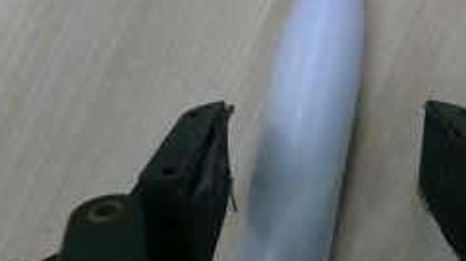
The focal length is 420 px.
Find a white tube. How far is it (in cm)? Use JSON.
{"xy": [283, 252], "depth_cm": 10.8}
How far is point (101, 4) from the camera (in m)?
0.136
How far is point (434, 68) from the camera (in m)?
0.124
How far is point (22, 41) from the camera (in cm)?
13.8
